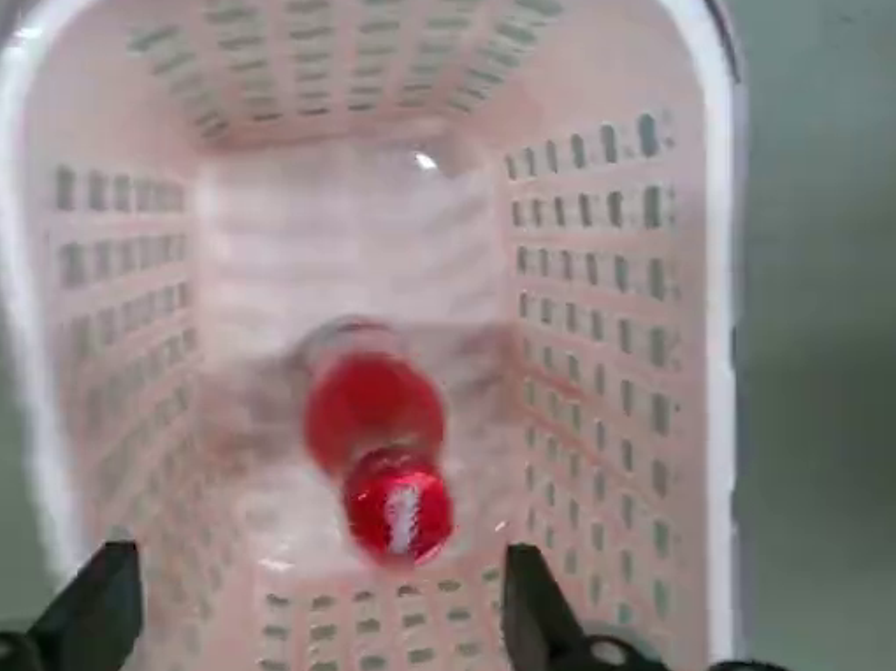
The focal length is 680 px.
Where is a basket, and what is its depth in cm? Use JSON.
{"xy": [454, 127], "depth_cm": 33.6}
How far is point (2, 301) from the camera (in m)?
0.176
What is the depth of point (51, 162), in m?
0.184
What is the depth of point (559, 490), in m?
0.318
